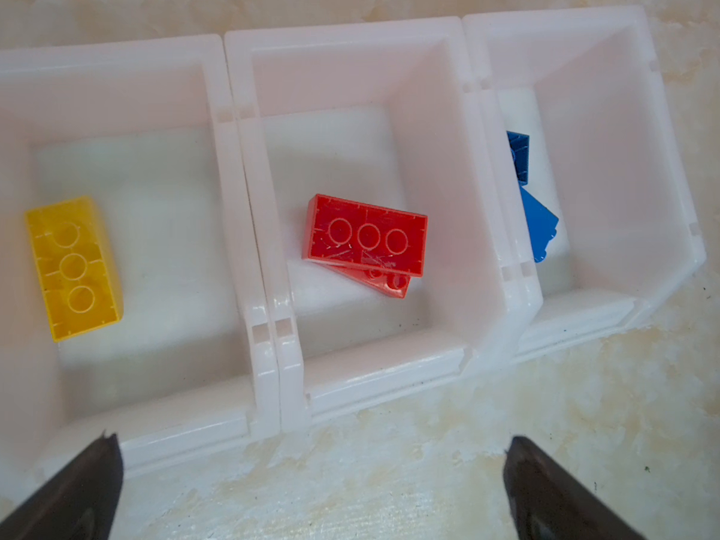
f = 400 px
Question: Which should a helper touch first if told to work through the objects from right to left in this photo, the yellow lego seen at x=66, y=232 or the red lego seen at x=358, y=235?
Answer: the red lego

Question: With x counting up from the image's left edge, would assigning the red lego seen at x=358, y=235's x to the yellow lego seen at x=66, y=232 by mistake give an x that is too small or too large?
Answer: too large

